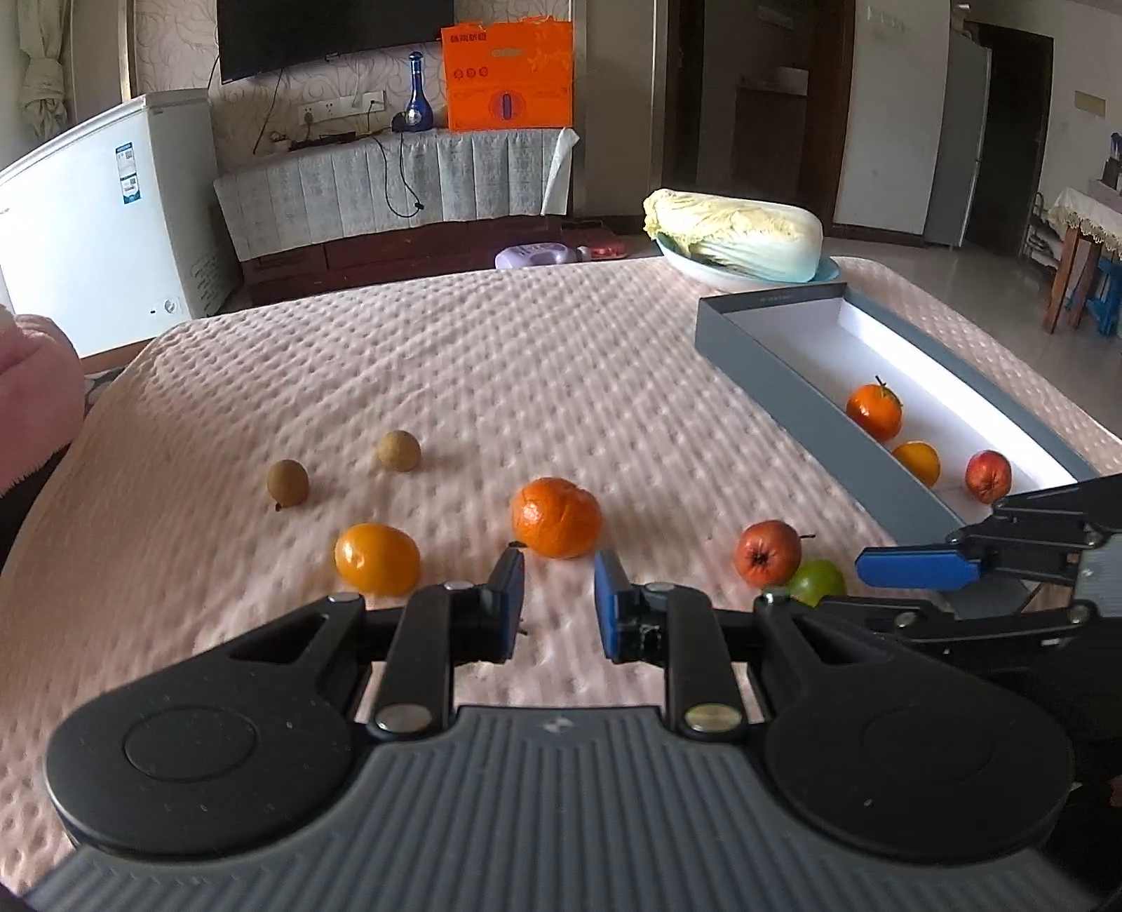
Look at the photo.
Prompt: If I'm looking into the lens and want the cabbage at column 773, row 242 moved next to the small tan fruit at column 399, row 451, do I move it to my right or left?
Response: right

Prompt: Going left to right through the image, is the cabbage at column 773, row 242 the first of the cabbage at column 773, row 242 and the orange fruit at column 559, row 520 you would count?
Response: no

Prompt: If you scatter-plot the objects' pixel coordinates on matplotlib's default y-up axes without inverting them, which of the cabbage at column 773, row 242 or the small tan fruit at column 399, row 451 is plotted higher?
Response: the small tan fruit

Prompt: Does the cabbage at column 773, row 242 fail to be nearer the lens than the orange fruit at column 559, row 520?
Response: yes

